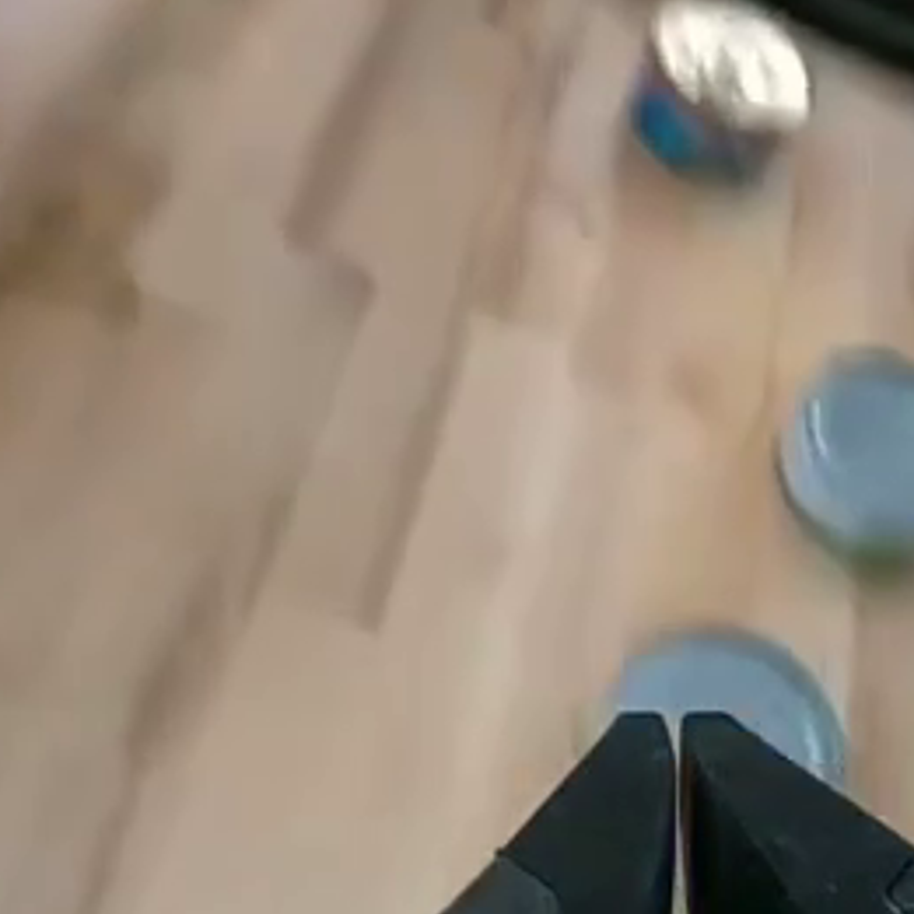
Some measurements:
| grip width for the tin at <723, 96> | 8.1 cm |
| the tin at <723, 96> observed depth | 52.6 cm |
